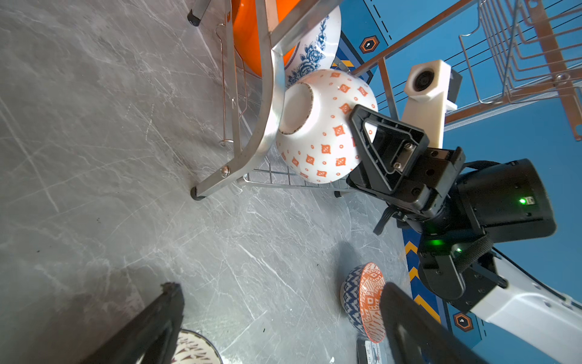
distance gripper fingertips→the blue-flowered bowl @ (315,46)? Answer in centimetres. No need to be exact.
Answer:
approximately 25 cm
